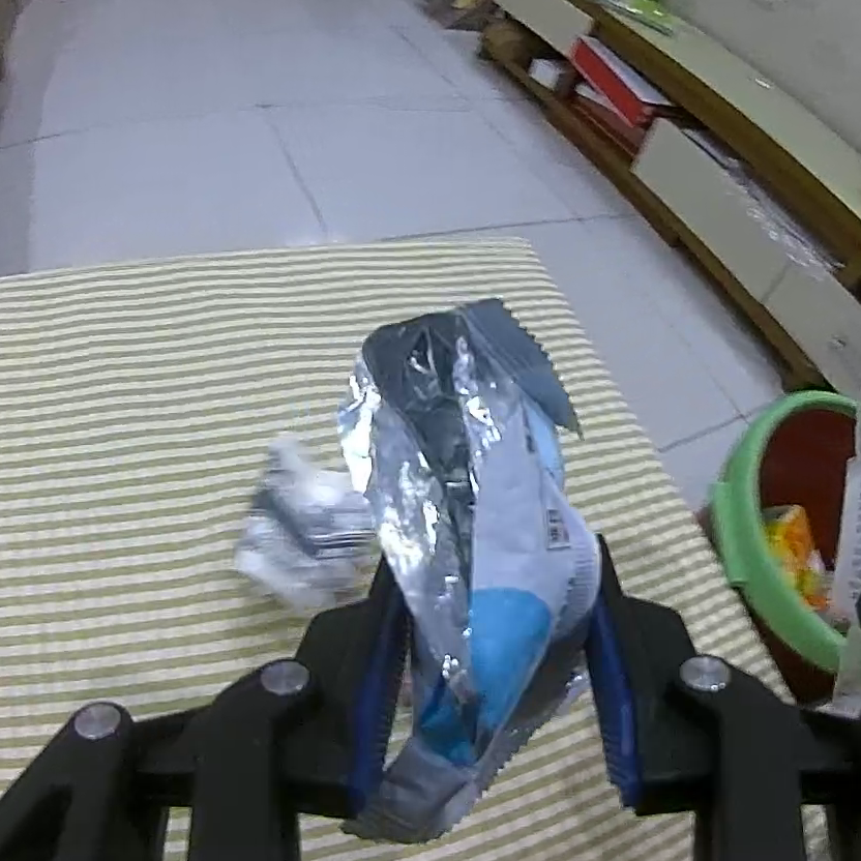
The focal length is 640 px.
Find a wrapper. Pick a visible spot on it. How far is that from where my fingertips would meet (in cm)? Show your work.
Where the fingertips would meet: pixel (498, 562), depth ≈ 13.1 cm
Wrapper: pixel (473, 533), depth ≈ 9.3 cm
Ahead = object depth − fingertip depth = 9.3 − 13.1 = -3.8 cm
Right of the fingertips ≈ -0.4 cm
Down from the fingertips ≈ -1.5 cm
Total distance = √(ahead² + right² + down²) = √((-3.8)² + (-0.4)² + (-1.5)²) = 4.1 cm
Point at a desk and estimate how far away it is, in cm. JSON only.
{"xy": [90, 388], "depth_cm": 32.0}
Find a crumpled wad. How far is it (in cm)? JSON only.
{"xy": [297, 543], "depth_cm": 27.1}
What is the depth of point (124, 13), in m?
1.624
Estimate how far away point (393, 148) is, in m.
1.423
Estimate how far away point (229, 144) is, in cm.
126.5
